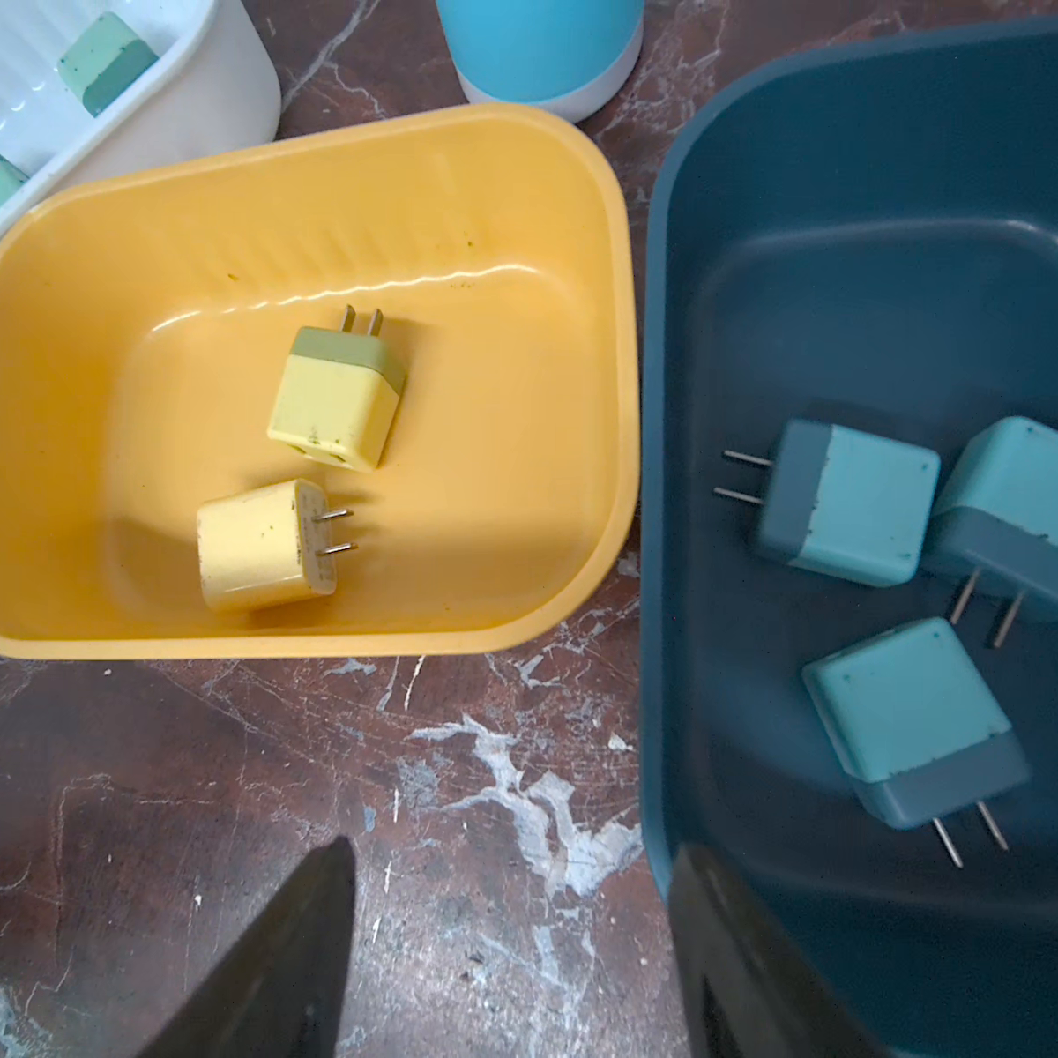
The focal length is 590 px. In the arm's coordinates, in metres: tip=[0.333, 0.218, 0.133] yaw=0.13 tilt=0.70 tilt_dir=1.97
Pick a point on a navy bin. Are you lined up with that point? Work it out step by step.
Navy bin: at (1048, 218)
Going straight down, the gripper lands at: (586, 760)
Offset right in the image ≈ 0.162 m
Offset up in the image ≈ 0.171 m
Image right, in the arm's axes = (cos(yaw), sin(yaw)) = (cos(0.13), sin(0.13)) = (0.992, 0.130)
Image up, in the arm's axes = (-sin(yaw), cos(yaw)) = (-0.130, 0.992)
Move = offset right × image right + offset up × image up = 0.162 × (0.992, 0.130) + 0.171 × (-0.130, 0.992) = (0.138, 0.191) m
New position = tip + move = (0.333, 0.218) + (0.138, 0.191) = (0.471, 0.409) m
Length of the move = √(0.138² + 0.191²) = 0.236 m
Lined up (within 0.02 m)? 0.236 ≥ 0.02, so no
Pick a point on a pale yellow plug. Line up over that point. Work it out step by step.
Pale yellow plug: at (266, 553)
Going straight down, the gripper lands at: (586, 760)
Offset right in the image ≈ -0.113 m
Offset up in the image ≈ 0.068 m
Image right, in the arm's axes = (cos(yaw), sin(yaw)) = (cos(0.13), sin(0.13)) = (0.992, 0.130)
Image up, in the arm's axes = (-sin(yaw), cos(yaw)) = (-0.130, 0.992)
Move = offset right × image right + offset up × image up = -0.113 × (0.992, 0.130) + 0.068 × (-0.130, 0.992) = (-0.121, 0.053) m
New position = tip + move = (0.333, 0.218) + (-0.121, 0.053) = (0.212, 0.271) m
Length of the move = √((-0.121)² + 0.053²) = 0.132 m
Lined up to begin with (within 0.02 m)? 0.132 ≥ 0.02, so no
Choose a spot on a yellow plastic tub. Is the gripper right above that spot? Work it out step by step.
Yellow plastic tub: at (449, 218)
Going straight down, the gripper lands at: (586, 760)
Offset right in the image ≈ -0.046 m
Offset up in the image ≈ 0.188 m
Image right, in the arm's axes = (cos(yaw), sin(yaw)) = (cos(0.13), sin(0.13)) = (0.992, 0.130)
Image up, in the arm's axes = (-sin(yaw), cos(yaw)) = (-0.130, 0.992)
Move = offset right × image right + offset up × image up = -0.046 × (0.992, 0.130) + 0.188 × (-0.130, 0.992) = (-0.070, 0.181) m
New position = tip + move = (0.333, 0.218) + (-0.070, 0.181) = (0.263, 0.399) m
Length of the move = √((-0.070)² + 0.181²) = 0.194 m
Lined up (within 0.02 m)? 0.194 ≥ 0.02, so no
